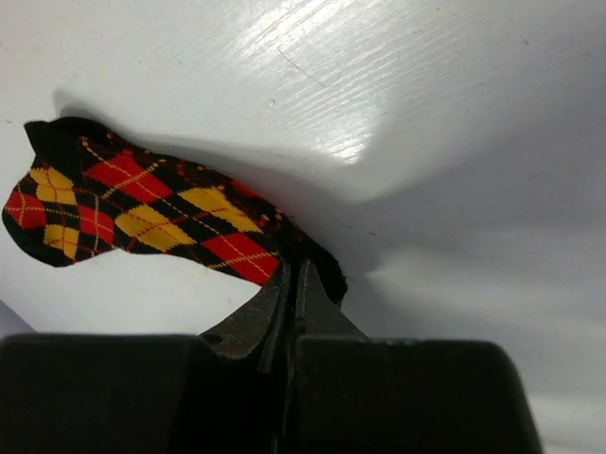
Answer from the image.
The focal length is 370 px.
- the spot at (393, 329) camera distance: 198 millimeters
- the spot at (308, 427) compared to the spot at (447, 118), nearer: the spot at (308, 427)
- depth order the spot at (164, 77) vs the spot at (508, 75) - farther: the spot at (164, 77)
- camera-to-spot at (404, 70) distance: 116 millimeters
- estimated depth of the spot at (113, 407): 30 millimeters
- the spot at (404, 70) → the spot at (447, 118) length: 21 millimeters
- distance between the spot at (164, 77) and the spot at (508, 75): 134 millimeters
